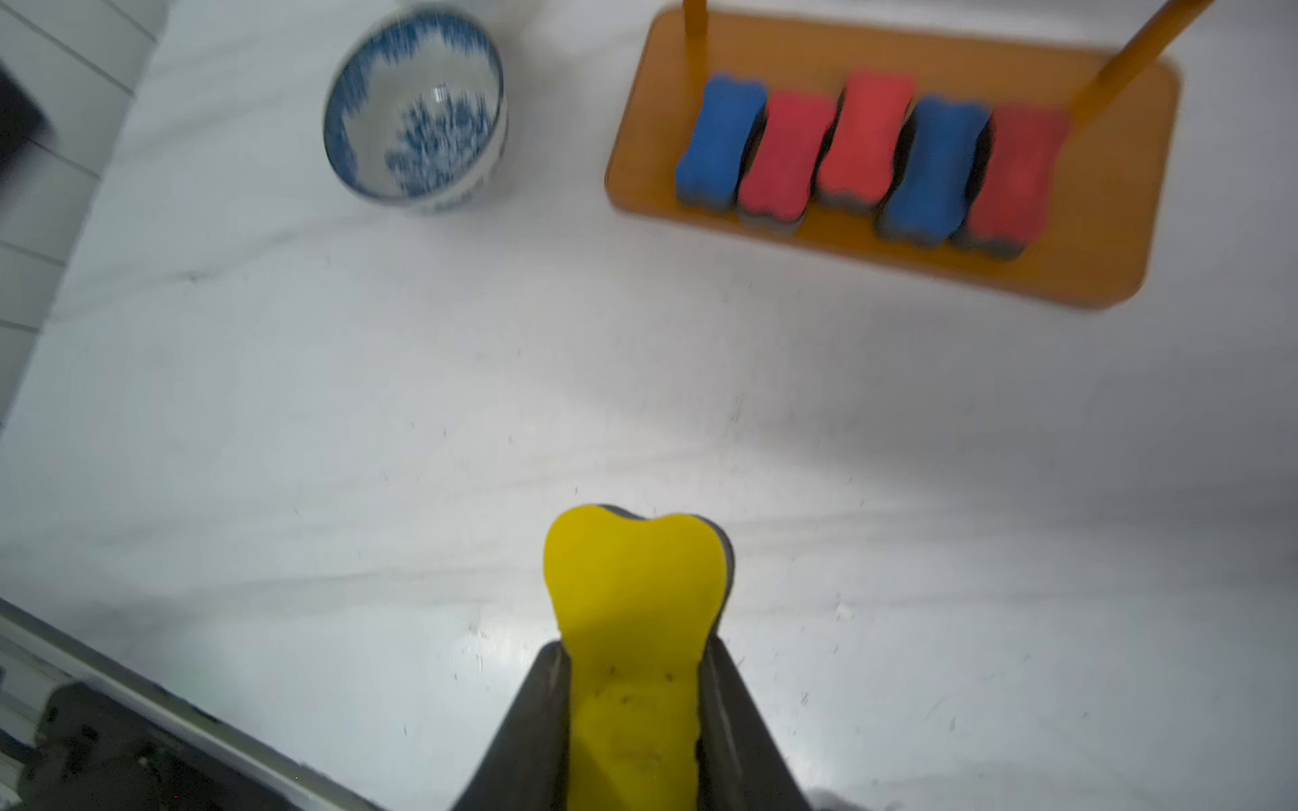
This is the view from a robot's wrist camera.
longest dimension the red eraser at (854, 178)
I make the red eraser at (854, 178) about 78 mm.

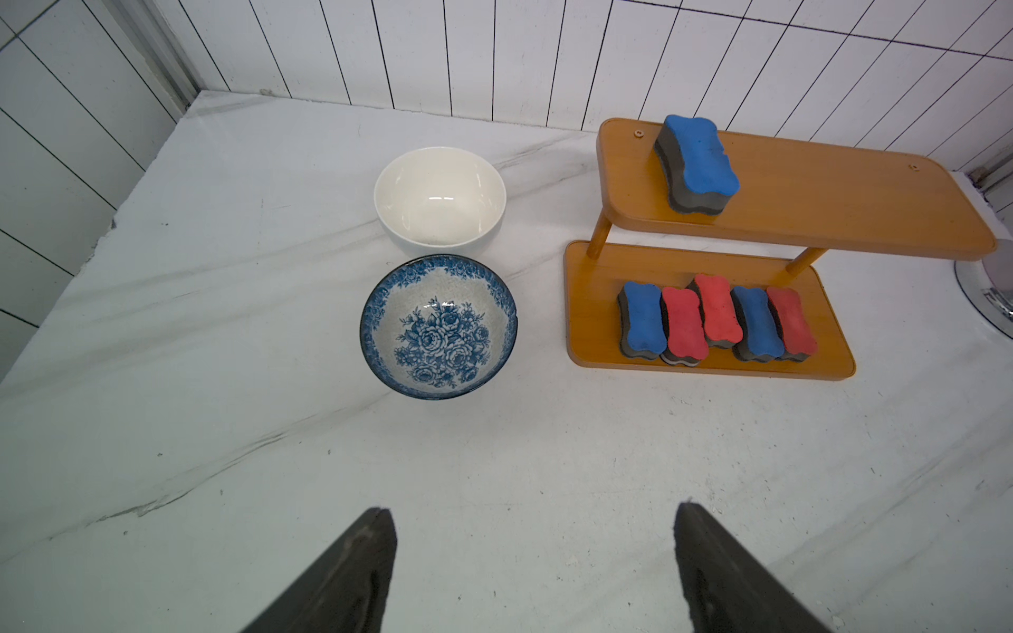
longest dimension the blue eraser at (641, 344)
I make the blue eraser at (641, 344) about 69 mm.

